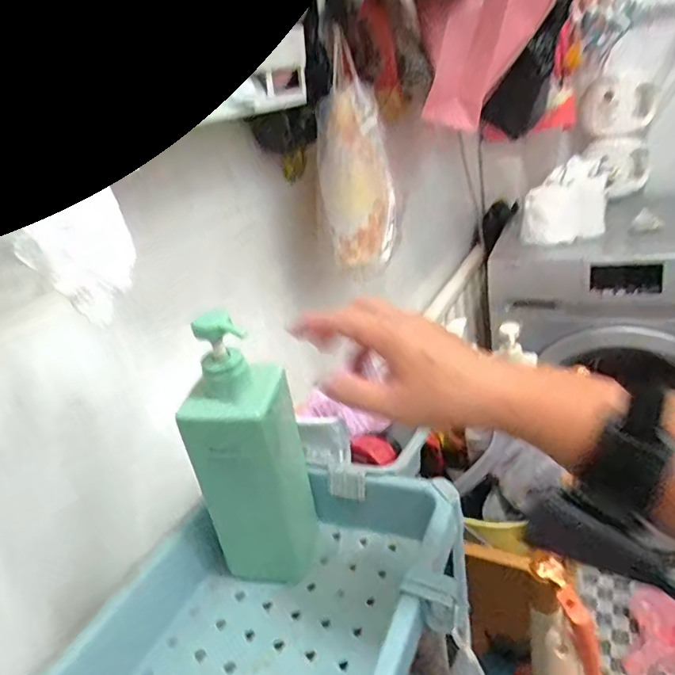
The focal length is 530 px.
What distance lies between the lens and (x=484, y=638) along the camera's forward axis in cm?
66.2

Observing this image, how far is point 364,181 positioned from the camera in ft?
2.176

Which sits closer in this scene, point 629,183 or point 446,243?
point 446,243

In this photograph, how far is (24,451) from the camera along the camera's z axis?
0.432 meters

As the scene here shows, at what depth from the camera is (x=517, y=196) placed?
166.1 centimetres

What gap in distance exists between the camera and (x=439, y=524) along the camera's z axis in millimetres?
454

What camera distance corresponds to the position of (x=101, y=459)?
49.0 centimetres

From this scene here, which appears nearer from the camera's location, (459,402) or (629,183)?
(459,402)

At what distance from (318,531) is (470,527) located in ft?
0.560

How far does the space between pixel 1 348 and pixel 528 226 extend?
1204mm

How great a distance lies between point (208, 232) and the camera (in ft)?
2.034

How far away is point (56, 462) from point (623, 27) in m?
1.509

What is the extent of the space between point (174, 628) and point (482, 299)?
1185mm

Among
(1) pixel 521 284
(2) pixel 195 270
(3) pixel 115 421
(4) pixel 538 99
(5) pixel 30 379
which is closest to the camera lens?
(5) pixel 30 379

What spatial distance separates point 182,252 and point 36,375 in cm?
22.7

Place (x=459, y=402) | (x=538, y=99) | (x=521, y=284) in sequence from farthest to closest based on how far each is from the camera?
1. (x=521, y=284)
2. (x=538, y=99)
3. (x=459, y=402)

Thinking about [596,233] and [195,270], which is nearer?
[195,270]

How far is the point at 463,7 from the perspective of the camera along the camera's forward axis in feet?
2.836

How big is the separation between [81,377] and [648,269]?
114.1 centimetres

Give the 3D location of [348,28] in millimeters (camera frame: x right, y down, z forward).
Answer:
(13, -382, 658)

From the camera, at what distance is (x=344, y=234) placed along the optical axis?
0.669 meters

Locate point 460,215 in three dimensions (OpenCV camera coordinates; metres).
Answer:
(0.316, -0.312, 1.364)

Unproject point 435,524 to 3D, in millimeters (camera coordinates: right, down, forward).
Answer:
(84, 160, 456)
